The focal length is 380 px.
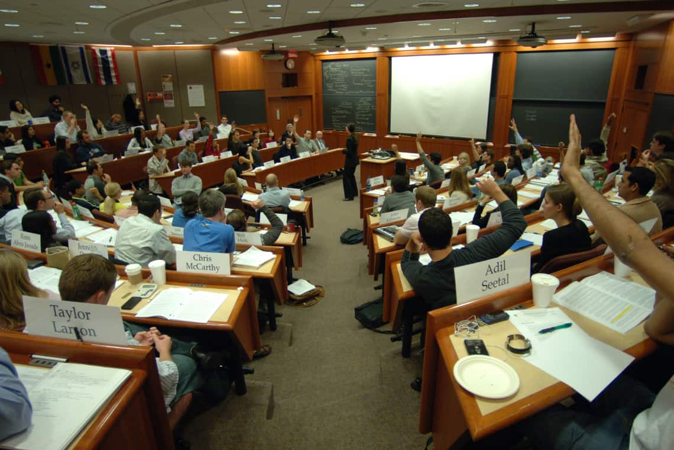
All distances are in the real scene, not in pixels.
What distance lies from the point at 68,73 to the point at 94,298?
10.3 m

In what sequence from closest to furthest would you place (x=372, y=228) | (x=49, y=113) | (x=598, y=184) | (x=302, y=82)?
(x=372, y=228) → (x=598, y=184) → (x=49, y=113) → (x=302, y=82)

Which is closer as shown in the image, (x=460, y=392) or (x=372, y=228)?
(x=460, y=392)

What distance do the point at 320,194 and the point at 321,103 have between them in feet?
18.8

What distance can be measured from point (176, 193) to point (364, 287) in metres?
3.59

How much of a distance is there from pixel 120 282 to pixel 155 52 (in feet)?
33.4

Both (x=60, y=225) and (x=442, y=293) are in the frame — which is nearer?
(x=442, y=293)

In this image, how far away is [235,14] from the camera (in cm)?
572

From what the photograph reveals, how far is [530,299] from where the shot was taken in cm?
204

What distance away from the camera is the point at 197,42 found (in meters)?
10.0

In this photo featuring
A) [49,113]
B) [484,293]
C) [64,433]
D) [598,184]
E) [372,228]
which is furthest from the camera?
[49,113]

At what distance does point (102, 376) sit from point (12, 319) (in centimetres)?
76

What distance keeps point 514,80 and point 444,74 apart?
1.86 metres

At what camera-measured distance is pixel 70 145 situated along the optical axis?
25.9ft

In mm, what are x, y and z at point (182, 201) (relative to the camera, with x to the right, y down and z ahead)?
(-1474, -229, 3658)

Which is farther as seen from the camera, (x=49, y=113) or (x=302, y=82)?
(x=302, y=82)

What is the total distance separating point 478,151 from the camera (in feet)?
30.6

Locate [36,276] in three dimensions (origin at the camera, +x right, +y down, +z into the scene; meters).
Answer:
(-2.15, 0.37, 2.74)

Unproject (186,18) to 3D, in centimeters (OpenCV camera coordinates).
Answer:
(-234, -321, 595)

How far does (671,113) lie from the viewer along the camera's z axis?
5910 mm

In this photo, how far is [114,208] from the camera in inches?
187

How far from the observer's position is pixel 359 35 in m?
8.08

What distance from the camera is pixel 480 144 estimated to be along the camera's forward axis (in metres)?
7.84
